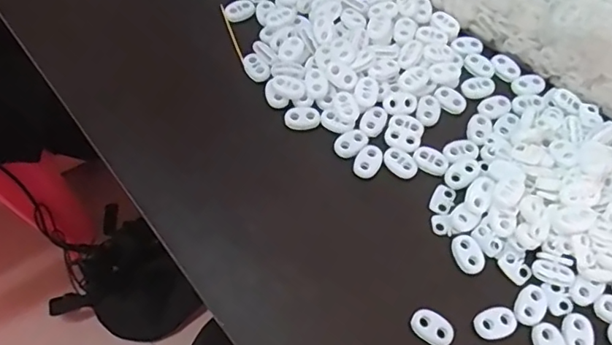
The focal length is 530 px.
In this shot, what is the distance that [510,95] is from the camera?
0.354 meters

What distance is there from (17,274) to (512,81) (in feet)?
3.545

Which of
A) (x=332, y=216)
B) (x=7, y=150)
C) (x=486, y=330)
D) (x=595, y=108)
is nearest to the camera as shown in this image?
(x=486, y=330)

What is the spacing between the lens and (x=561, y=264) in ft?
0.971

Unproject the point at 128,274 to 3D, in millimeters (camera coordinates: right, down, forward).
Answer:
(-334, 191, 1007)

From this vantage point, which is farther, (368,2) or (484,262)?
(368,2)

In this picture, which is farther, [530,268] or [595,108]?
[595,108]

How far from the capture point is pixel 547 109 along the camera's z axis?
1.131 feet

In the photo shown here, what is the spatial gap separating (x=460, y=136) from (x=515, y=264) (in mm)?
87

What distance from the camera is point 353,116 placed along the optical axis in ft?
1.106

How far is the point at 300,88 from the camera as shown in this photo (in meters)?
0.346

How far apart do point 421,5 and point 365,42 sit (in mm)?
56

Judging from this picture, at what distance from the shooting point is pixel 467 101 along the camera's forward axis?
1.153 feet

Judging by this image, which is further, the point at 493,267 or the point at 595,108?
the point at 595,108

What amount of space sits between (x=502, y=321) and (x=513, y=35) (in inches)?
7.64

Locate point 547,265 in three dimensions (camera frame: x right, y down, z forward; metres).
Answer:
(0.135, 0.052, 0.296)

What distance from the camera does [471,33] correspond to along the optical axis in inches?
14.86

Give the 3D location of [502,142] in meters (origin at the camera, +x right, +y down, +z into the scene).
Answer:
(0.124, -0.019, 0.333)

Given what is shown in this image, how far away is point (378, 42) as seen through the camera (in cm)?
36.2

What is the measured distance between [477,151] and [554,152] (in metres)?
0.046

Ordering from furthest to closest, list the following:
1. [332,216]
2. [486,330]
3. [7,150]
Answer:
[7,150] → [332,216] → [486,330]

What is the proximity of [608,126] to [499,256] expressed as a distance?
0.114 metres

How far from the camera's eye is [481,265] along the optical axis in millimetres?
298
